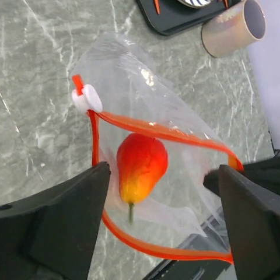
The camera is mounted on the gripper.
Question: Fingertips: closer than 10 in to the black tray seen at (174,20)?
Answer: no

